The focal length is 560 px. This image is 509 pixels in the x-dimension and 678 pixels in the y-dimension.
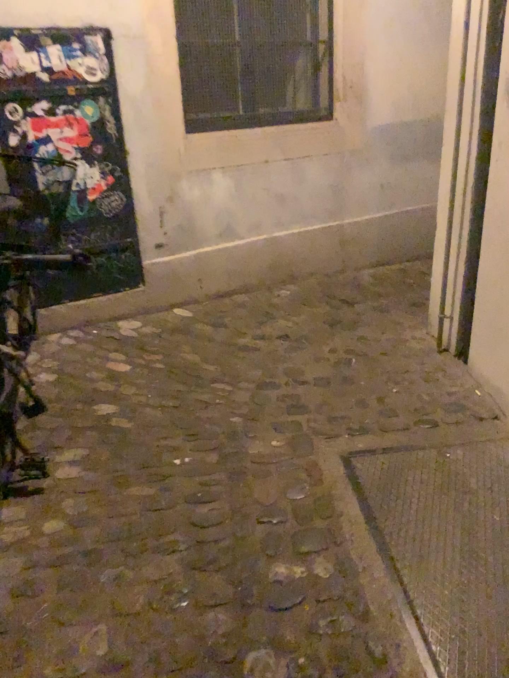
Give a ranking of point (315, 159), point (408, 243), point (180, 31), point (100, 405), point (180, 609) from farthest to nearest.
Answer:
point (408, 243)
point (315, 159)
point (180, 31)
point (100, 405)
point (180, 609)

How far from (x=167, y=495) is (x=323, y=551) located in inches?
21.6

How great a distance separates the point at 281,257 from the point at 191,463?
1885 mm

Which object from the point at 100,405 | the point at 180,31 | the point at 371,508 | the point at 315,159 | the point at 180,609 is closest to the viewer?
the point at 180,609

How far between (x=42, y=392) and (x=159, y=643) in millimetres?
1323

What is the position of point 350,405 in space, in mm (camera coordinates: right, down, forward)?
(389, 297, 2250)

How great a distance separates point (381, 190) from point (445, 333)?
1678 millimetres

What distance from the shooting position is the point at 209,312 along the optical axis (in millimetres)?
3178

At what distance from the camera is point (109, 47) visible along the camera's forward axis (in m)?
2.66

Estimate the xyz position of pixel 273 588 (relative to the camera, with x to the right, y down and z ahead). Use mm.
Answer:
(53, 692, 1507)

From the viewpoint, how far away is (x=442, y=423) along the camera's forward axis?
2.09 meters

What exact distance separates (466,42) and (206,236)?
1.66m

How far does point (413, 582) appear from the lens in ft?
4.85

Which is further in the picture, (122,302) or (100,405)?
(122,302)

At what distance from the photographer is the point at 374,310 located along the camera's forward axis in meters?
3.18

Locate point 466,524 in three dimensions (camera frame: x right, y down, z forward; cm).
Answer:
(63, 57, 164)

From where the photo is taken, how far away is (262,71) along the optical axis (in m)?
3.26

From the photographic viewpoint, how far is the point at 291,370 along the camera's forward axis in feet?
8.36

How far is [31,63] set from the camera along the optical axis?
249 cm

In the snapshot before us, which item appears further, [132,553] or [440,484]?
[440,484]

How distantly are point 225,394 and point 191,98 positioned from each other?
1684mm

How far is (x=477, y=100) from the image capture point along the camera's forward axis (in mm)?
2107

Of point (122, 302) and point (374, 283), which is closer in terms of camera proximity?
point (122, 302)
